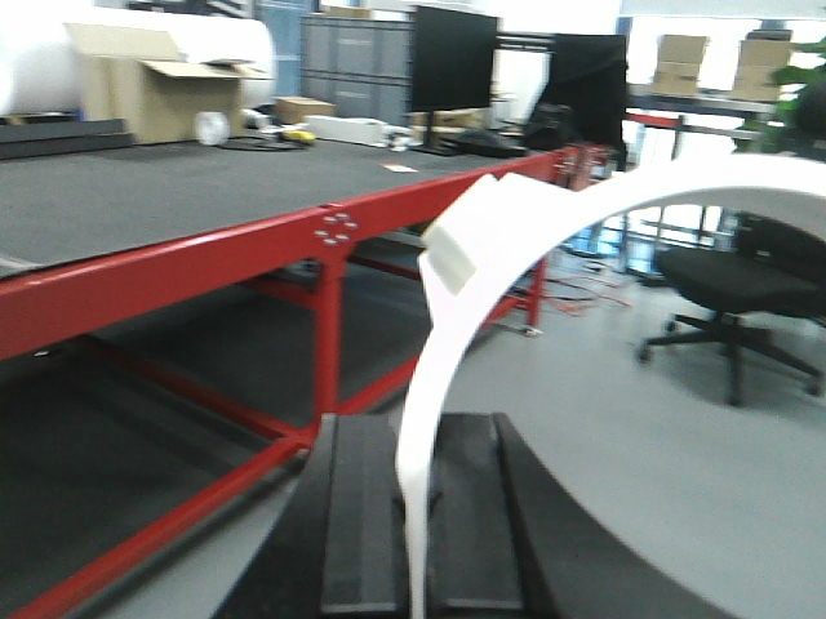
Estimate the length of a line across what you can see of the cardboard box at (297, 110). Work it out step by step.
True size ≈ 24.2 cm
Endpoints: (275, 110), (334, 110)
Size in pixels = 334 - 275 = 59 px
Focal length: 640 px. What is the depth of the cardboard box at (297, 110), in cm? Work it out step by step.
Distance = focal length × true size / size in pixels = 640 × 24.2 / 59 = 262.5 cm
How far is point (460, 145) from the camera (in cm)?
223.2
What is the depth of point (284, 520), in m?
0.087
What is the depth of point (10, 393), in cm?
197.9
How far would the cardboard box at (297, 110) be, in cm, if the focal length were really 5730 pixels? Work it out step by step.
Distance = focal length × true size / size in pixels = 5730 × 24.2 / 59 = 2350.3 cm
